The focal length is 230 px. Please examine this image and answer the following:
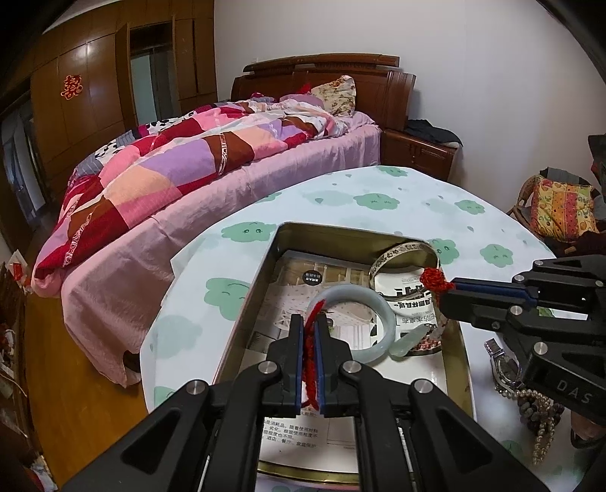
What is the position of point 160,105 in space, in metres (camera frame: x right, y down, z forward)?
(-2.183, -2.340, 2.403)

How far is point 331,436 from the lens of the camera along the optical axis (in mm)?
118

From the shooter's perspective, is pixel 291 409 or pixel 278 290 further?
pixel 278 290

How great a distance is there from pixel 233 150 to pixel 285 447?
90.7 centimetres

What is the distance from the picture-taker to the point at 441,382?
135 mm

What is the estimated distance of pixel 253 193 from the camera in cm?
82.4

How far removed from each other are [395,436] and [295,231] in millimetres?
198

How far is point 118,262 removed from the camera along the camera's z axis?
0.503 metres

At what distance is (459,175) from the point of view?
1.499 meters

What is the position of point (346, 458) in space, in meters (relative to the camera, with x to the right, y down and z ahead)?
(0.026, 0.124, 0.105)

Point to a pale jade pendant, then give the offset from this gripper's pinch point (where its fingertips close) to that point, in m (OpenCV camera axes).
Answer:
(411,341), offset (0.084, 0.028, 0.032)

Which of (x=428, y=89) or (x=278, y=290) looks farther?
(x=428, y=89)

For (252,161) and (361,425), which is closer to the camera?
(361,425)

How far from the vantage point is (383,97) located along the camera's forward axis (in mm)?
1326

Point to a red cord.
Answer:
(309, 363)

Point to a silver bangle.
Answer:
(402, 252)

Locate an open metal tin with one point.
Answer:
[273,261]

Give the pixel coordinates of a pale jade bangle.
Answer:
(383,314)

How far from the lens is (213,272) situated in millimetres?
222

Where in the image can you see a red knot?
(432,280)

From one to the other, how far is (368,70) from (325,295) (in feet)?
6.271

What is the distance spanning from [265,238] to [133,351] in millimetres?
725

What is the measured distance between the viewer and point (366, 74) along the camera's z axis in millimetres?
1322
